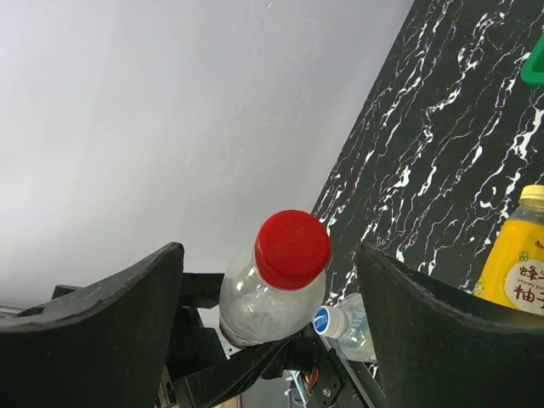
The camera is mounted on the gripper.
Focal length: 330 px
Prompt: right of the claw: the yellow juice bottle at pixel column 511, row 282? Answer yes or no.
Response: yes

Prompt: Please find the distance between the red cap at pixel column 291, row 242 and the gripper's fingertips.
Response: roughly 1.7 cm

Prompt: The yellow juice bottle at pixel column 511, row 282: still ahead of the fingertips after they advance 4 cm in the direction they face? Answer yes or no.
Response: yes

